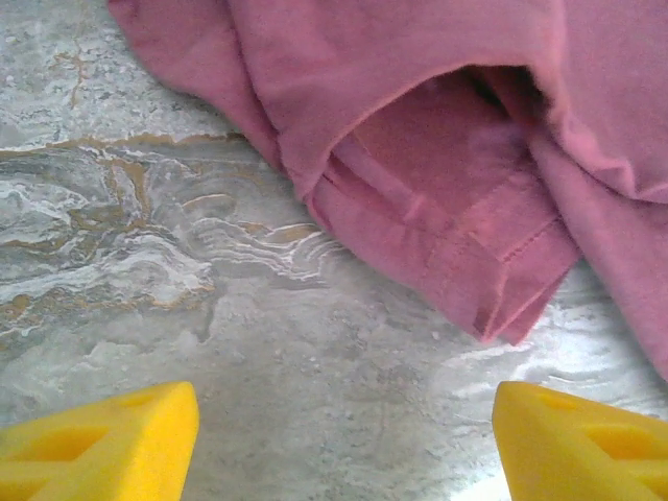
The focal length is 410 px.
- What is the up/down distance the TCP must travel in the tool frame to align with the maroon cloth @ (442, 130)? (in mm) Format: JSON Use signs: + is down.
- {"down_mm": -49}
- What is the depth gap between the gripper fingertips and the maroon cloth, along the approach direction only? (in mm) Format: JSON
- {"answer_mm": 74}
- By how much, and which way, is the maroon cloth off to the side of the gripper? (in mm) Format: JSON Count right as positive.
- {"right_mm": 33}
